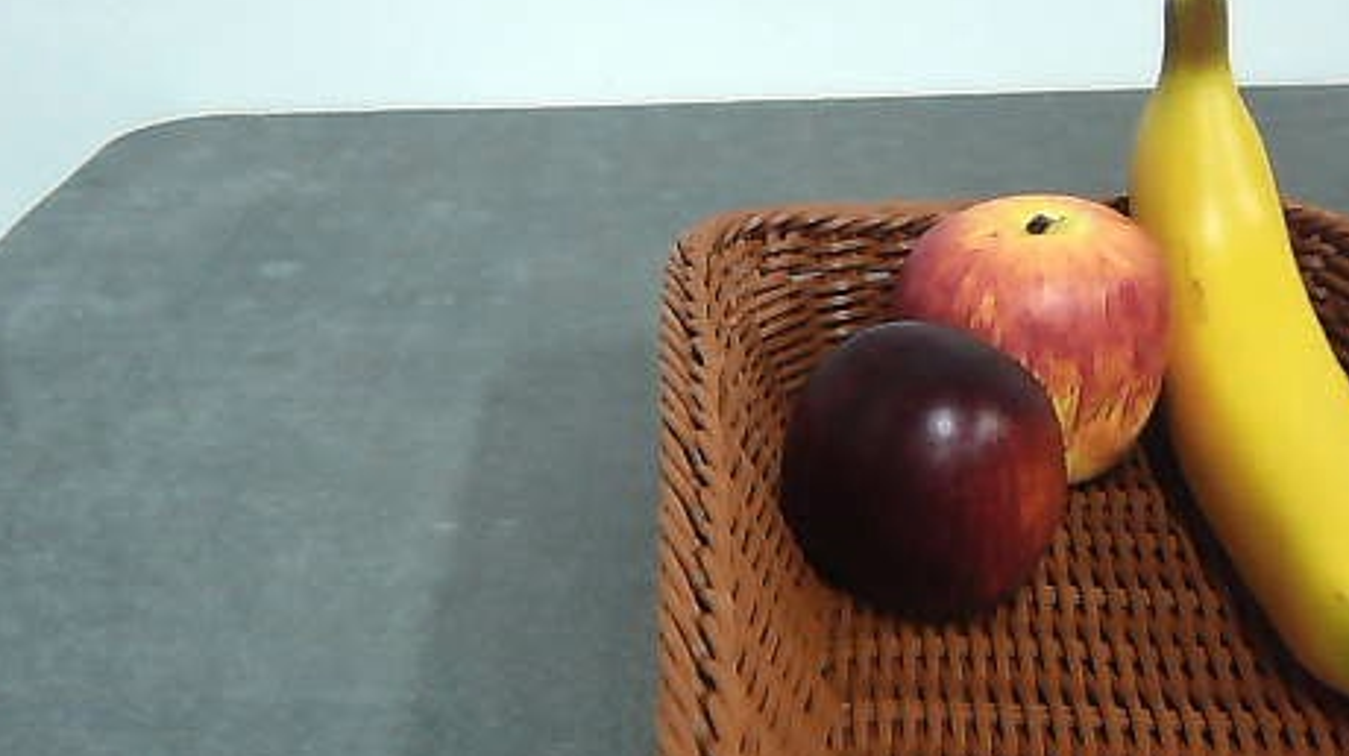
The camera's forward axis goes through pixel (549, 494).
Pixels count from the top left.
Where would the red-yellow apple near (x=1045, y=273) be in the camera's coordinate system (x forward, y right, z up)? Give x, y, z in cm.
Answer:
(32.1, 11.9, 5.3)
